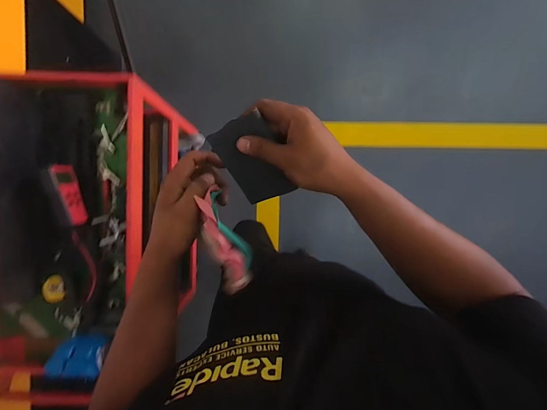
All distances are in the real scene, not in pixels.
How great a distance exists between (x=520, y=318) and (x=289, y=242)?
46.65 inches

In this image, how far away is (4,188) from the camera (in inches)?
28.14

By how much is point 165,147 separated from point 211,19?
81.5 cm

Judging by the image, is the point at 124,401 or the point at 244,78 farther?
the point at 244,78

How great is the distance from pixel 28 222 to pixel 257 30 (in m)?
1.373

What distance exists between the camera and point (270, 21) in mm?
1723

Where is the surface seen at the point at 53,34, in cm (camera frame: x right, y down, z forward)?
(-67.0, -51.7, 100.4)

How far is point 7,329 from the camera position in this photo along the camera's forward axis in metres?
0.818

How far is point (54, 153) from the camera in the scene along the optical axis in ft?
2.549

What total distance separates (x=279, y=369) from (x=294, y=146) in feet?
0.683

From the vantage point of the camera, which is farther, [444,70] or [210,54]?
[444,70]

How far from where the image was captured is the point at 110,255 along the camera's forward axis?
2.649 ft

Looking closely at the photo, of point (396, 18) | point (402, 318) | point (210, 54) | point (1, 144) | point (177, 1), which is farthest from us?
point (396, 18)

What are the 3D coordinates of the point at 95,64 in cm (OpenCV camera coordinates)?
(-76.1, -60.0, 141.2)

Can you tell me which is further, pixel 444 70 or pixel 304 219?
pixel 444 70

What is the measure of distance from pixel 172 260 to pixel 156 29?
4.823 ft

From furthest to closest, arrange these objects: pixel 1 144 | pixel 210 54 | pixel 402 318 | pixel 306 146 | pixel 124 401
1. pixel 210 54
2. pixel 1 144
3. pixel 402 318
4. pixel 124 401
5. pixel 306 146

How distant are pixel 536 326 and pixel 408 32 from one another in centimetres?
190.9

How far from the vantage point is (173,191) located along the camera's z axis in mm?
382

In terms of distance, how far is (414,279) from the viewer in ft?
1.324

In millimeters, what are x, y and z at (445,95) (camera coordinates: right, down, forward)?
(1062, -675, 2042)

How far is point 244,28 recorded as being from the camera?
1.593 m

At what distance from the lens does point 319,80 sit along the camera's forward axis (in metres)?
2.030
